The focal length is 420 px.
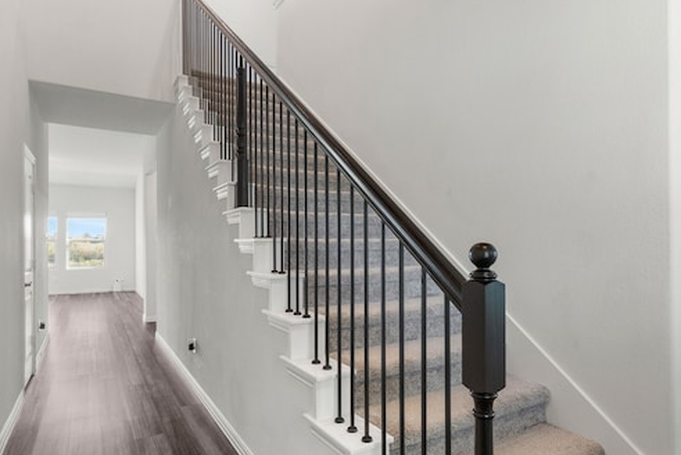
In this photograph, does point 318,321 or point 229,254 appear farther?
point 229,254

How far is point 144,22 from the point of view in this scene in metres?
4.14

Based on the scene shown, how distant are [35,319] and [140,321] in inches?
109

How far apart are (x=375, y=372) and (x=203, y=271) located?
1.93 m

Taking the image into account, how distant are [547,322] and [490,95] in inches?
50.2

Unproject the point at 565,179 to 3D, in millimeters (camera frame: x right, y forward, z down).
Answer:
(1081, 1978, -227)

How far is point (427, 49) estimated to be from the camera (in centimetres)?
283

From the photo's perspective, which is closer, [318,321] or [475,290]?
[475,290]

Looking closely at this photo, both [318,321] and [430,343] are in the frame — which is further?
[430,343]

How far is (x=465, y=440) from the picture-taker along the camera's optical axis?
67.6 inches

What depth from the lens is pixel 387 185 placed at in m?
3.14

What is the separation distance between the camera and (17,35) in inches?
124

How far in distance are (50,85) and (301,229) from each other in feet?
9.21

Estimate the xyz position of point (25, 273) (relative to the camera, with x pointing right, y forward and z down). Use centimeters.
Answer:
(-253, 351, 38)

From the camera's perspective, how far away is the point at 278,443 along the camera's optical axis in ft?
6.64

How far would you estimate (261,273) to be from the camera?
2141 mm

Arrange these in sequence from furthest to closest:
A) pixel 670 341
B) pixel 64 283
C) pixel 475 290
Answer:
pixel 64 283, pixel 670 341, pixel 475 290

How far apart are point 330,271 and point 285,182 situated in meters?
0.85

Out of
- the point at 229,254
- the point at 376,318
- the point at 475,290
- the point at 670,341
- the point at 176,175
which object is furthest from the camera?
the point at 176,175

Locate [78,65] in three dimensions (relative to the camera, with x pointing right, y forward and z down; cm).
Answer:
(-226, 383, -139)

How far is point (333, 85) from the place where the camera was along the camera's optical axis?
3.93 m

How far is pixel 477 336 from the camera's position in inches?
39.5

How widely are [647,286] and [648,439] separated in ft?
2.06
